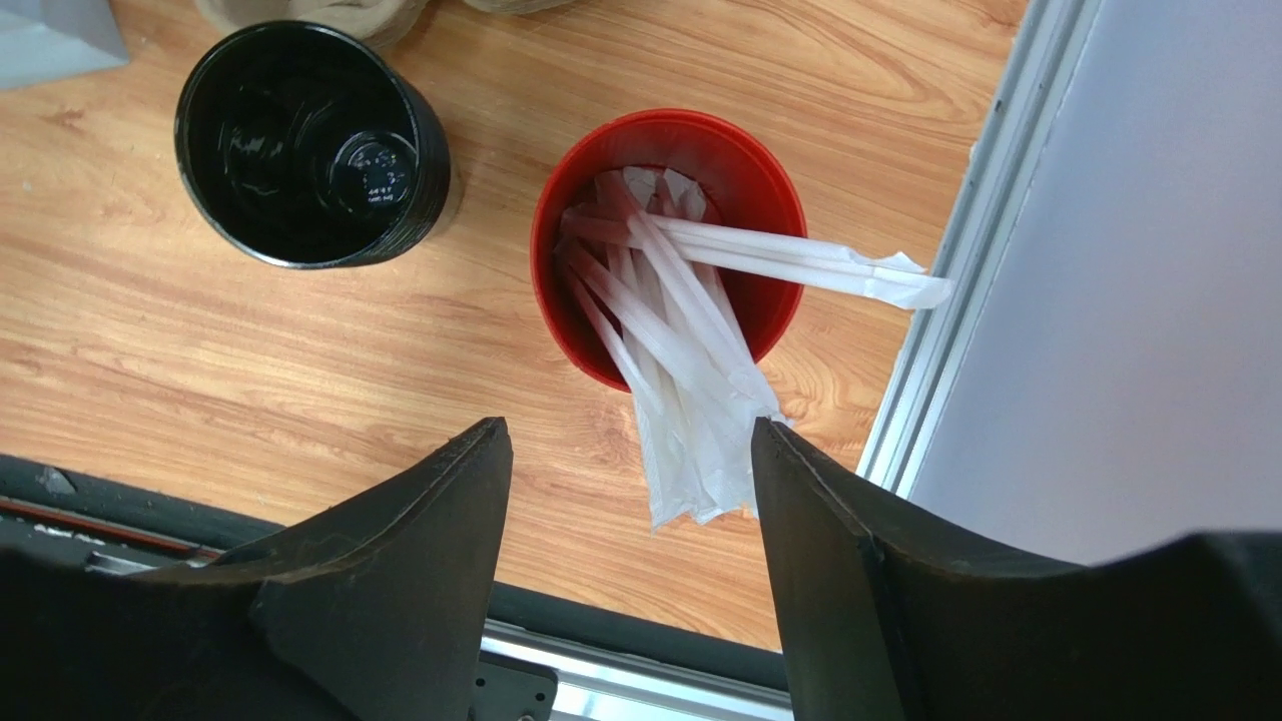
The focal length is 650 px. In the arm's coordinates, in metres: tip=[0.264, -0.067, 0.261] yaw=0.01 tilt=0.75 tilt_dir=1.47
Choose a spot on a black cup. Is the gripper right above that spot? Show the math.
Black cup: pixel (313, 142)
Spot straight below the gripper: (607, 366)
Offset right in the picture ~ -0.134 m
Offset up in the picture ~ 0.099 m
Picture right, in the arm's axes = (cos(yaw), sin(yaw)) = (cos(0.01), sin(0.01)) = (1.000, 0.010)
Picture up, in the arm's axes = (-sin(yaw), cos(yaw)) = (-0.010, 1.000)
Move = offset right * picture right + offset up * picture up = -0.134 * (1.000, 0.010) + 0.099 * (-0.010, 1.000) = (-0.135, 0.098) m
Target = tip + move = (0.264, -0.067) + (-0.135, 0.098) = (0.129, 0.031) m
Distance to move = sqrt((-0.135)**2 + 0.098**2) = 0.167 m
Lined up (within 0.02 m)? 0.167 >= 0.02, so no
